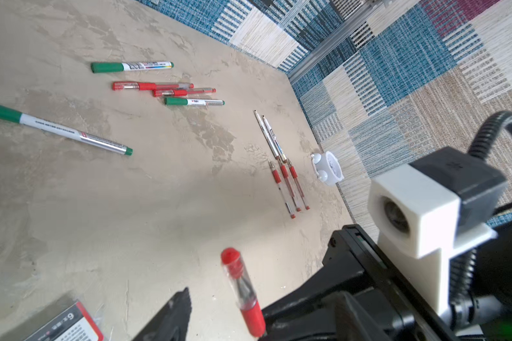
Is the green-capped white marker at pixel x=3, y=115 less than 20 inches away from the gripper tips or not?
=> yes
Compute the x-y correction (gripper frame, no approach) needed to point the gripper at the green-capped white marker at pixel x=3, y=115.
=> To center the green-capped white marker at pixel x=3, y=115 on the tool axis, the gripper moves 9.6 inches to the left and 1.8 inches up.
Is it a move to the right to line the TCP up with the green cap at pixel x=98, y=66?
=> no
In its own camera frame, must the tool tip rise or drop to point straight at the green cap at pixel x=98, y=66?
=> Go up to aim at the green cap at pixel x=98, y=66.
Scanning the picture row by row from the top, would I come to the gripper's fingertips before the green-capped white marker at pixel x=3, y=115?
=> No.
